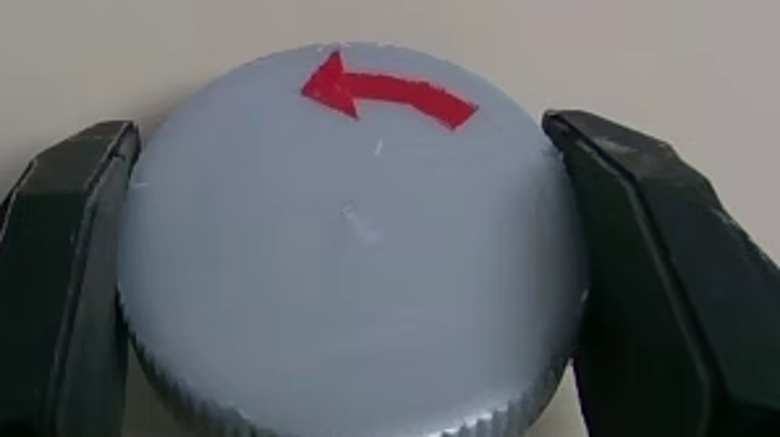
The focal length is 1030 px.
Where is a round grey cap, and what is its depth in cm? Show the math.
Location: (357, 257)
Opposite edges: (121, 269), (582, 269)
Apparent size = 582 − 121 = 461 px
Actual size ≈ 4.6 cm
Depth = focal length × actual size ÷ apparent size = 1030 × 4.6 ÷ 461 = 10.3 cm
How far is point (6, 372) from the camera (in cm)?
7.9
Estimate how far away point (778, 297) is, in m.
0.08
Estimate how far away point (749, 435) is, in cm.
7.5
